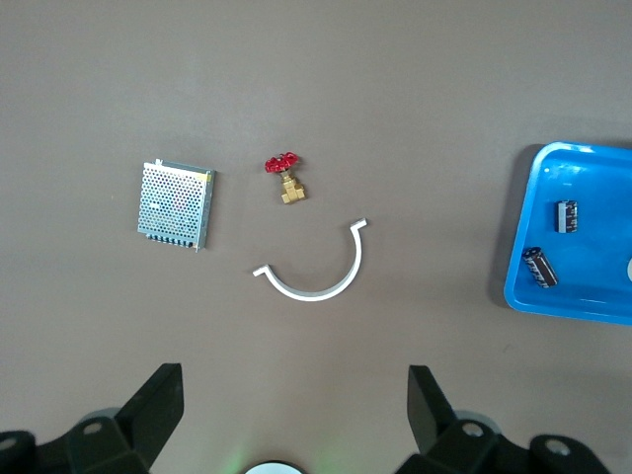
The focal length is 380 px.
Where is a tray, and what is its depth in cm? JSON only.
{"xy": [591, 175], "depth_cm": 58.7}
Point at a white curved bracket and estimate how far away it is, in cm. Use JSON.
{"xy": [328, 293], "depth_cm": 62.0}
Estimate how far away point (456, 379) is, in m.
0.662
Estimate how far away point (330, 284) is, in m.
0.641
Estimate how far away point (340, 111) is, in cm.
58.8
